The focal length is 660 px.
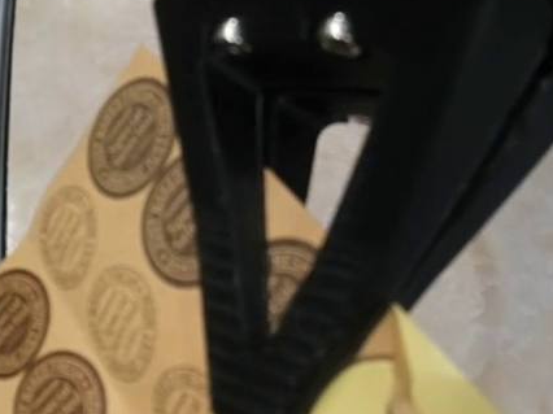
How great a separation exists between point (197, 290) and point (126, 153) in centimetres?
3.6

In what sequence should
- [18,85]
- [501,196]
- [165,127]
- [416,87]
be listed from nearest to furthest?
[416,87], [501,196], [165,127], [18,85]

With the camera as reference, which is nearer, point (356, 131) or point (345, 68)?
point (345, 68)

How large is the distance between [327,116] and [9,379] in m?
0.093

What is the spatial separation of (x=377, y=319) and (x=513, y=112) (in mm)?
37

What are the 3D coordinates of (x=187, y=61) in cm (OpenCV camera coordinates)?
(-1.5, -2.4, 10.7)

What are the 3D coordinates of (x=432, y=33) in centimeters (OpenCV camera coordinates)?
(1.9, -2.1, 7.9)

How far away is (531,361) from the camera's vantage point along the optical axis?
31.5 centimetres

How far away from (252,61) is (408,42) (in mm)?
32

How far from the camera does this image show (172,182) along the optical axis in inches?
4.95

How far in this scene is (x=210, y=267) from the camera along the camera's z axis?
10.6 centimetres

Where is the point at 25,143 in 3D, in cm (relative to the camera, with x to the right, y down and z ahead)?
(-12.9, -3.3, 32.7)

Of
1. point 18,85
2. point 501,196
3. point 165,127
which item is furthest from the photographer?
point 18,85

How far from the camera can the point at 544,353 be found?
31.8 cm

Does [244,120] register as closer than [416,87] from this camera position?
No

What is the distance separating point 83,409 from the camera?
0.130 metres

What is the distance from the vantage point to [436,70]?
8.0cm

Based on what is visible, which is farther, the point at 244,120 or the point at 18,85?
the point at 18,85

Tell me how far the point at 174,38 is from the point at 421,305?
242mm

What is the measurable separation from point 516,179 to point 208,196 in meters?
0.050

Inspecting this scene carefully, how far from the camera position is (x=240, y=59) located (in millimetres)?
105

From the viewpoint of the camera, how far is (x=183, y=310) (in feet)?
0.389

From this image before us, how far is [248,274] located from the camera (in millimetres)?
106
